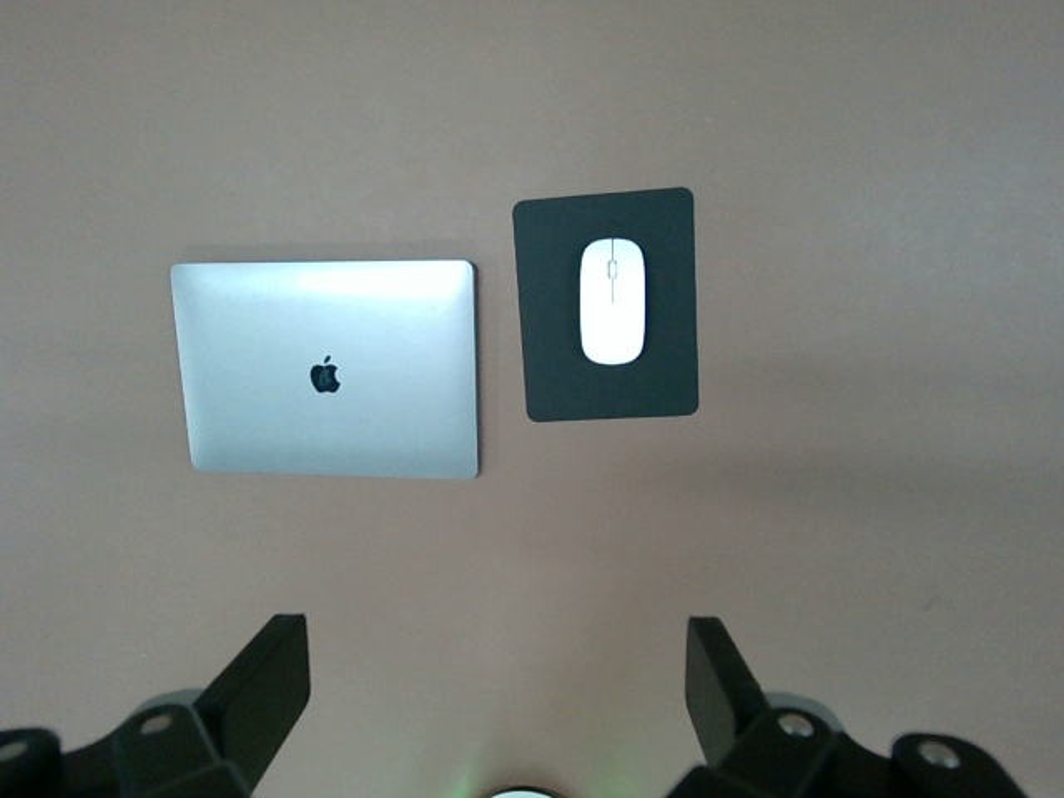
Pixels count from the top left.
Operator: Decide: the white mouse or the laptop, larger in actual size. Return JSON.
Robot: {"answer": "laptop"}
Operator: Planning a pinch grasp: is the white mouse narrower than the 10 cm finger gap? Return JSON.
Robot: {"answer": true}
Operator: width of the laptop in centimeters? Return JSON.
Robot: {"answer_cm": 21.2}
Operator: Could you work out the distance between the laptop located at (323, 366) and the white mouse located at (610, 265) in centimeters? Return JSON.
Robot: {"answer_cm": 29.7}
